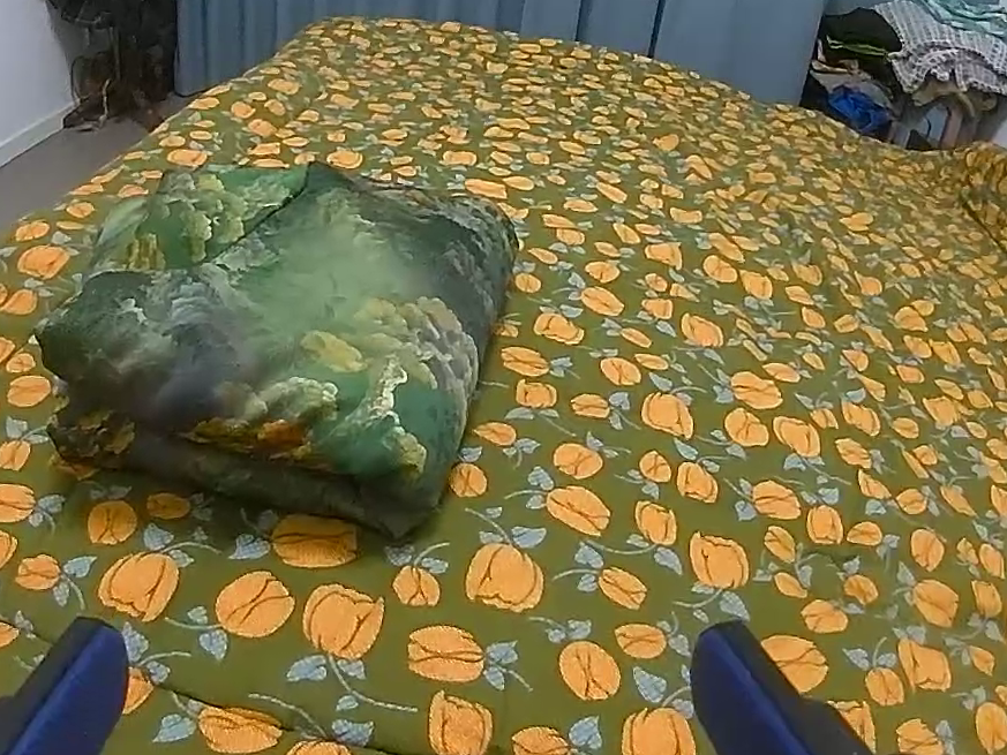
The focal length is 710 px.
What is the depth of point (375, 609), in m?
0.378
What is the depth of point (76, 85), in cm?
221.0
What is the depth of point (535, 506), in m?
0.452
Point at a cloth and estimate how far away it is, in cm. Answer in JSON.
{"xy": [280, 339], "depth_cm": 40.2}
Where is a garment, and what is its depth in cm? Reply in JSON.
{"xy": [934, 6], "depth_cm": 159.8}
